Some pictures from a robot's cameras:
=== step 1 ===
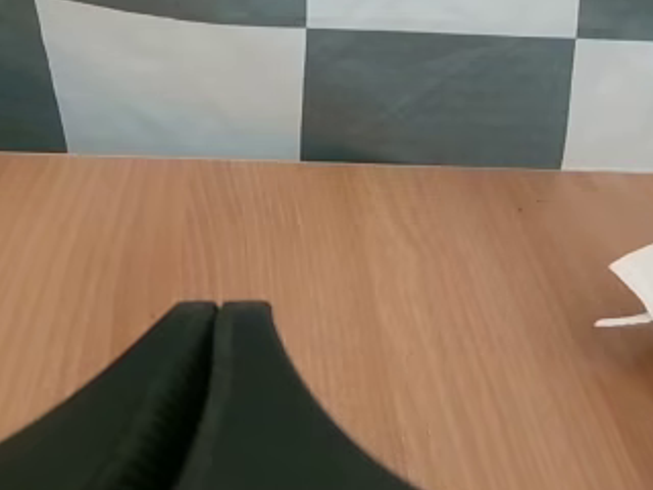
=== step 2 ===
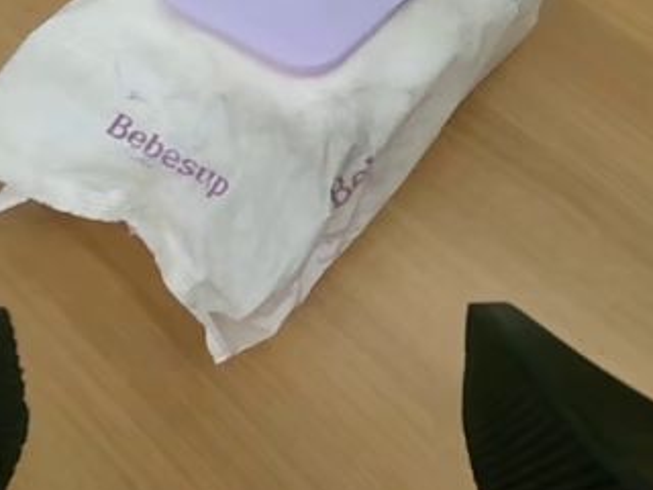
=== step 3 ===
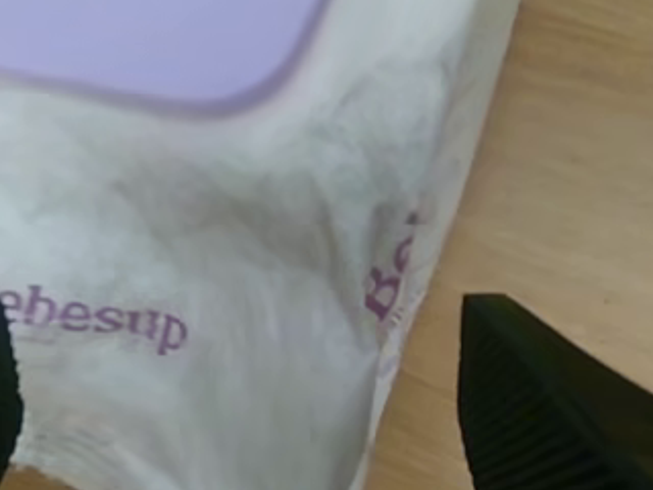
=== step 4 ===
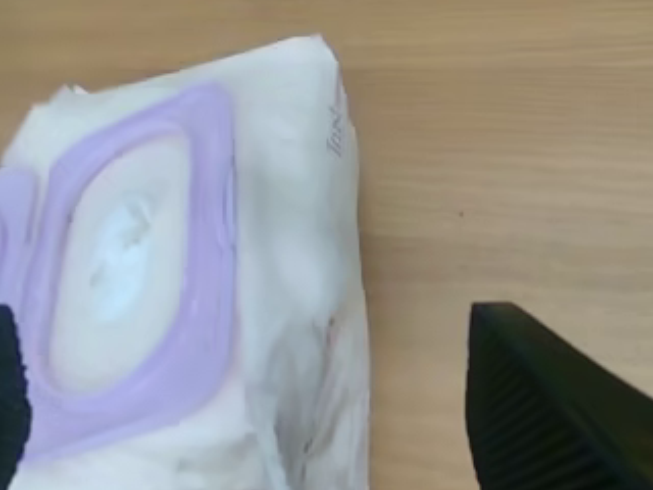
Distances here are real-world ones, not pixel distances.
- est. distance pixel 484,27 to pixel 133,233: 7.6 inches
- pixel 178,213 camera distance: 8.7 inches
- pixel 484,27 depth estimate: 13.3 inches
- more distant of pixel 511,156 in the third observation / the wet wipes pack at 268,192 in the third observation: pixel 511,156 in the third observation
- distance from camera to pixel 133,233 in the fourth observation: 8.6 inches
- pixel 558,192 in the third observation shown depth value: 7.6 inches
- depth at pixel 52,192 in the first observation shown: 16.5 inches
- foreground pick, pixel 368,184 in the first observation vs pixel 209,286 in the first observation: pixel 209,286 in the first observation
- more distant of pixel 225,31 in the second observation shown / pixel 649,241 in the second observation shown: pixel 649,241 in the second observation shown
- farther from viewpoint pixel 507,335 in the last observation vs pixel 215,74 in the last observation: pixel 215,74 in the last observation
